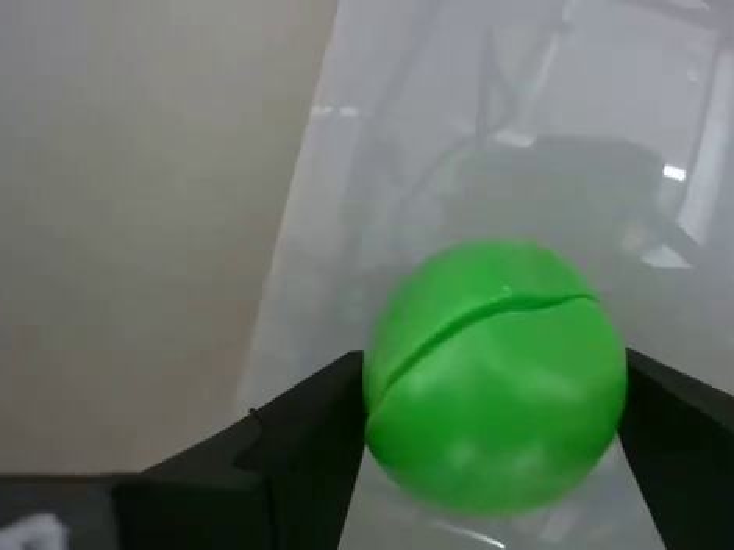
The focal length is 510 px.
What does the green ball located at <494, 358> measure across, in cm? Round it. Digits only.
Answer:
5
